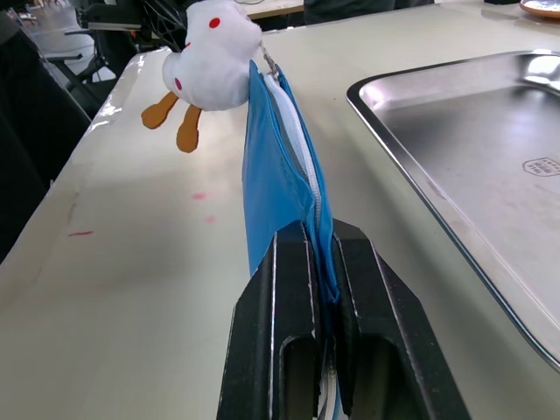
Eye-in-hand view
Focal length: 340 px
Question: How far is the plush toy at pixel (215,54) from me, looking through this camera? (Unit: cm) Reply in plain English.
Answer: The plush toy at pixel (215,54) sits about 19.5 cm away.

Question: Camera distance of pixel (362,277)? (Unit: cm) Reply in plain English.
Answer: About 6.6 cm from the camera.

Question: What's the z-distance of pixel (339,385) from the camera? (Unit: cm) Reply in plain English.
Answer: It's 6.7 cm away.

